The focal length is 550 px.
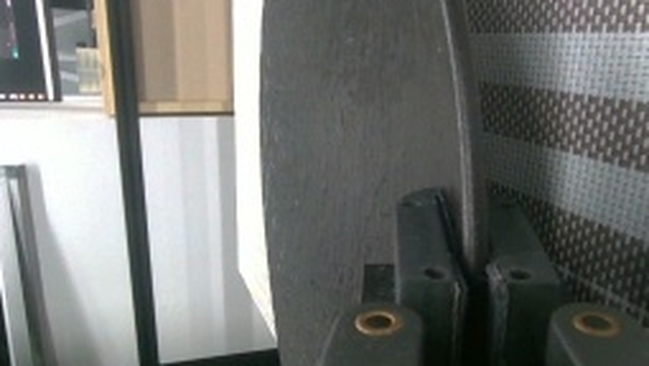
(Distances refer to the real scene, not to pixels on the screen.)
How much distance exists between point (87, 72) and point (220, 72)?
30.2cm

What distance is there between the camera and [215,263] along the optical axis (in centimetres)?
151.4

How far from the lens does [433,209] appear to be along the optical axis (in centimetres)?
10.2

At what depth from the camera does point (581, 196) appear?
101 mm

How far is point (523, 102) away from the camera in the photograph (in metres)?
0.12

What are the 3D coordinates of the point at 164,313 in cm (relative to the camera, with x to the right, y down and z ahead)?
(-41.6, 34.7, 150.5)

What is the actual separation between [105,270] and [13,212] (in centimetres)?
23.4

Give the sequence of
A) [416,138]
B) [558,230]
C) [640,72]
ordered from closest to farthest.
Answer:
[640,72] < [558,230] < [416,138]

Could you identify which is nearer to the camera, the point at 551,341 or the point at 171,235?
the point at 551,341

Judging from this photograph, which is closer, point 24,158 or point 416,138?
point 416,138

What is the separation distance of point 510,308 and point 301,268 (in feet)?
0.56

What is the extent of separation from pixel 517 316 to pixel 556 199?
1.74 inches

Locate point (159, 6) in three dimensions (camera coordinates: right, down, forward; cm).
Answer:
(-38.6, -41.8, 138.9)

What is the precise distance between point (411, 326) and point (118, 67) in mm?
1133

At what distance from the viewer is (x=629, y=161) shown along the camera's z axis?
90 mm

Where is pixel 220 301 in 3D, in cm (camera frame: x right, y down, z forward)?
(-27.8, 32.4, 153.7)

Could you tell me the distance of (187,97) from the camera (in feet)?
4.72

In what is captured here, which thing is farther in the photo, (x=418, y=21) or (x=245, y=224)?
(x=245, y=224)

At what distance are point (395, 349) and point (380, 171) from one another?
102 millimetres

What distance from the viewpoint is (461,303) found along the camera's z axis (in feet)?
0.25

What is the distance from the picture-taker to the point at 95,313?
1.42 metres

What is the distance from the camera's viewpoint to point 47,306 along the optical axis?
1381 mm

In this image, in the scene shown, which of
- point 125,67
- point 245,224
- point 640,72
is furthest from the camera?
point 125,67
